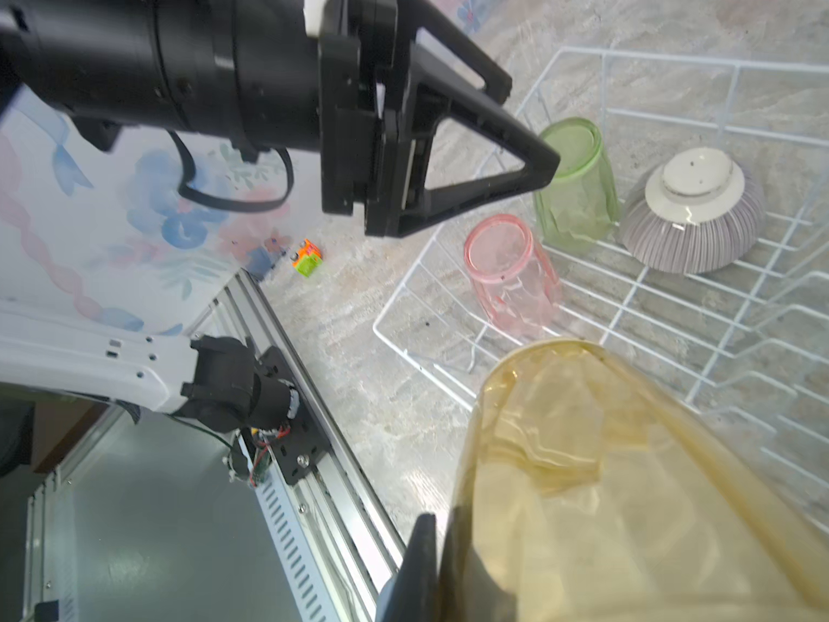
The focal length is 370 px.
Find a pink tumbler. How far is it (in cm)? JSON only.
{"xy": [514, 277], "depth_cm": 30.6}
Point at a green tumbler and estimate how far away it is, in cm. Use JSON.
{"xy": [576, 205], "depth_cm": 33.5}
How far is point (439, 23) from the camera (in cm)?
18.5
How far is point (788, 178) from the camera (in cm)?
34.3
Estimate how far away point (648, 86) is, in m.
0.447
